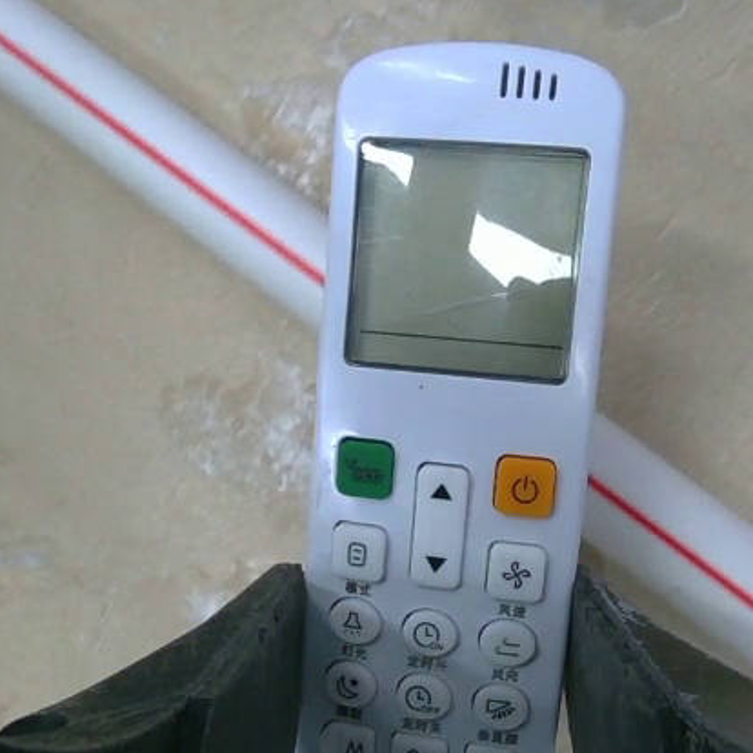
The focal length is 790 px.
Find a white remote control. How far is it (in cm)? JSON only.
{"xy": [479, 124], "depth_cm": 12.1}
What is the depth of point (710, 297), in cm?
18.6
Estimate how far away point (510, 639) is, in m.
0.127
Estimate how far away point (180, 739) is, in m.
0.070
